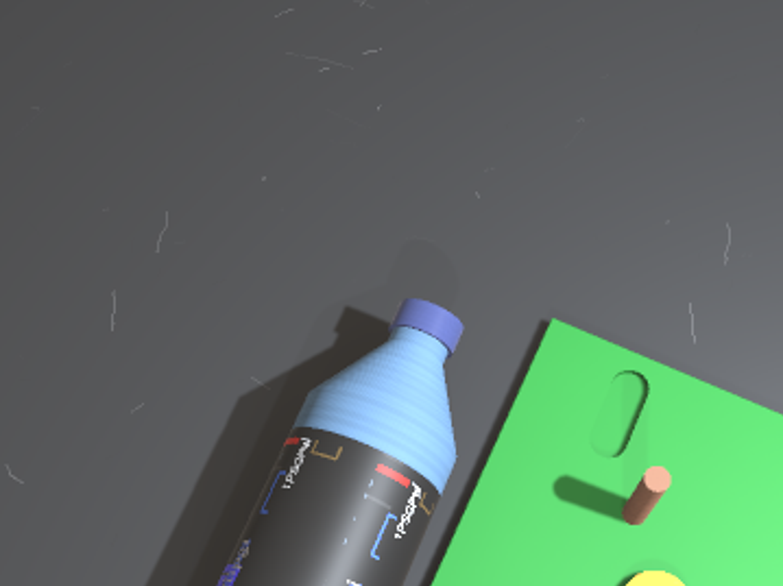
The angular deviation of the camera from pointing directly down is 23 deg.
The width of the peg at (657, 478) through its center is 11 millimetres.
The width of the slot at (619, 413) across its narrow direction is 17 millimetres.
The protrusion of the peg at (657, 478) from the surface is 58 millimetres.
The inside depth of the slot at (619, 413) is 5 millimetres.
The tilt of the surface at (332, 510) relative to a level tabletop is 1 deg.
